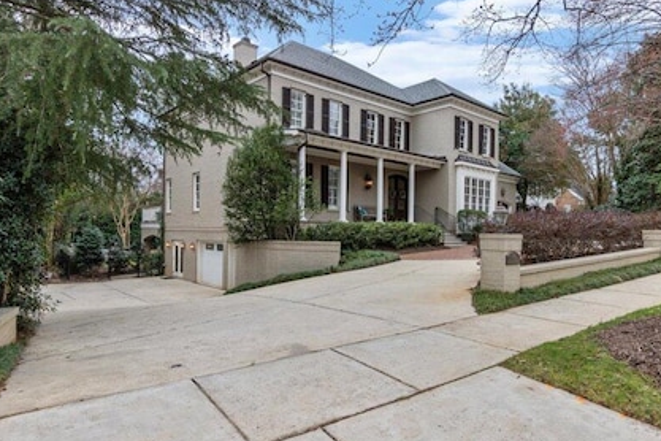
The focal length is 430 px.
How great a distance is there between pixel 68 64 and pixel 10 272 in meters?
2.62

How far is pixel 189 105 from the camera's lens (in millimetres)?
6359

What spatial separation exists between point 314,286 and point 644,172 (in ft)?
66.7

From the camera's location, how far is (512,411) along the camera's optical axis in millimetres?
2896

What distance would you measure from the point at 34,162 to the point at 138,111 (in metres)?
1.36

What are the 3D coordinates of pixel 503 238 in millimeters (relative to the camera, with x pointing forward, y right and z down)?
(6794, 2836, 304)

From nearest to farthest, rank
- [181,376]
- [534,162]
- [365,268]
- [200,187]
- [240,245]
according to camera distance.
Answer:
[181,376] < [365,268] < [240,245] < [200,187] < [534,162]

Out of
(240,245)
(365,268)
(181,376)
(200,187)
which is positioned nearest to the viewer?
(181,376)

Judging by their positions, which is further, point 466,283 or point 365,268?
point 365,268

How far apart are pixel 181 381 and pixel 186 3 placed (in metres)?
5.15

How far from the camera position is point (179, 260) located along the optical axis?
20280 millimetres

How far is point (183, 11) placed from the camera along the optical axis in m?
6.48

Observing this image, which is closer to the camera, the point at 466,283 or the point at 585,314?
the point at 585,314

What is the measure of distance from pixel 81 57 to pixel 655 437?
531 centimetres

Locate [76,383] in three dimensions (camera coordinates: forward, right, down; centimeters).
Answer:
(380, -204, 134)

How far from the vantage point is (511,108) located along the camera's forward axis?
32975 mm

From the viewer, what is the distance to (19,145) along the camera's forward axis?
17.3 feet

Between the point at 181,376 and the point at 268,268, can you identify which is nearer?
the point at 181,376

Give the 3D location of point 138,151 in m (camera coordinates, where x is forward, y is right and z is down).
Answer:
(7.20, -2.93, -1.06)

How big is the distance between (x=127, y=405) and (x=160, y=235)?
69.4ft

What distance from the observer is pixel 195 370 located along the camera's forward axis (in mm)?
4013

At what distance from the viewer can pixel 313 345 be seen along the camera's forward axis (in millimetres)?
4708

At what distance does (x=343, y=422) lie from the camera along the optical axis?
2.85 metres
